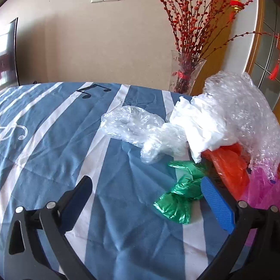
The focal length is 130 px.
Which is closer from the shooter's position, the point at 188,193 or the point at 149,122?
the point at 188,193

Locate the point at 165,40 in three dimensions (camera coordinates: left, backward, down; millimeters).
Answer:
(-135, -576, -554)

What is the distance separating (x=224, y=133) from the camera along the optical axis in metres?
0.124

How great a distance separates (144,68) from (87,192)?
0.769 m

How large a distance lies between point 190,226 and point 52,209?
0.139m

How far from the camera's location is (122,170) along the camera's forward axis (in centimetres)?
17.1

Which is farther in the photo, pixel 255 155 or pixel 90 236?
pixel 255 155

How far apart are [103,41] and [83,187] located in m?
0.803

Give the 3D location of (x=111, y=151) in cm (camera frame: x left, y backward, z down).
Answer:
(4.2, -19.3, 1.7)

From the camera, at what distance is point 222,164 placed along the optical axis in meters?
0.145

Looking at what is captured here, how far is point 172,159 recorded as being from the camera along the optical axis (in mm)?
194

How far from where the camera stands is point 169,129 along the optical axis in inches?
6.72

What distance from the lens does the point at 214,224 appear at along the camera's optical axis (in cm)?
12.0

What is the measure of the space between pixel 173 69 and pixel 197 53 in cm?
11.0

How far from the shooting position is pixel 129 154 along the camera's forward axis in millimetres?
193

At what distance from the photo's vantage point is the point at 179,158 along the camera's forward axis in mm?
198
